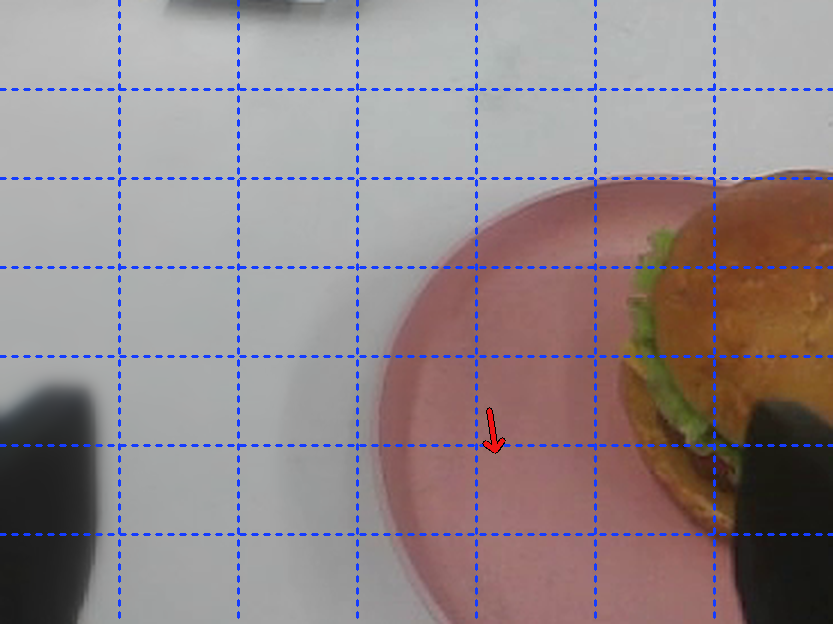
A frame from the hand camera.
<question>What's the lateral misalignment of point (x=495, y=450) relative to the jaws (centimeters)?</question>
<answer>Around 2.7 cm right.</answer>
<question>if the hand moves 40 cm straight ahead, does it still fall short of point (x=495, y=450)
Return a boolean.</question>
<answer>false</answer>
